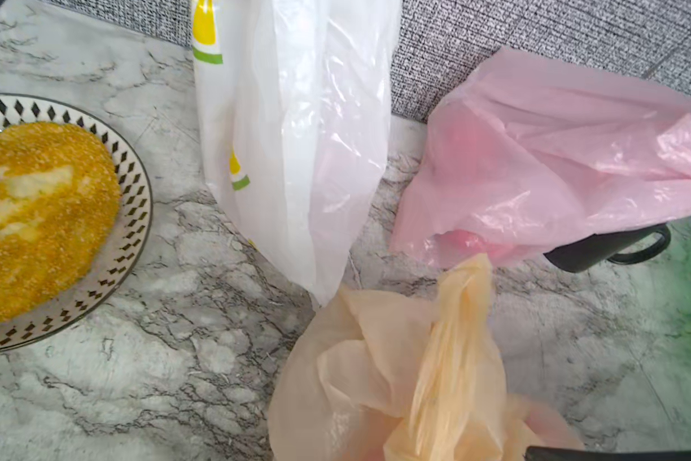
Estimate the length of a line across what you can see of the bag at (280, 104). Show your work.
Physical size ≈ 14.4 cm
Edge pixels: (197, 97), (389, 115)
Size in the image = √((389 − 197)² + (115 − 97)²) = 193 px
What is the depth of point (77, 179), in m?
0.270
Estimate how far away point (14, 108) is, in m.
0.310
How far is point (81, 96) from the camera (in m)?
0.374
